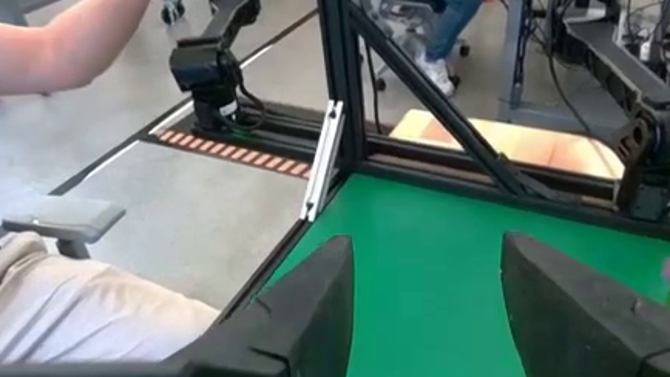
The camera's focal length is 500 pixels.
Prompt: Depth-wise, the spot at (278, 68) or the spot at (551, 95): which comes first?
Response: the spot at (551, 95)

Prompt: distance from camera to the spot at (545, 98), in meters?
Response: 2.02m

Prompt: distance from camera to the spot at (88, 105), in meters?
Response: 2.87m

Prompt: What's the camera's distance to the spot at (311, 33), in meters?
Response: 3.42m

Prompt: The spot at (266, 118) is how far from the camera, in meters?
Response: 0.81m

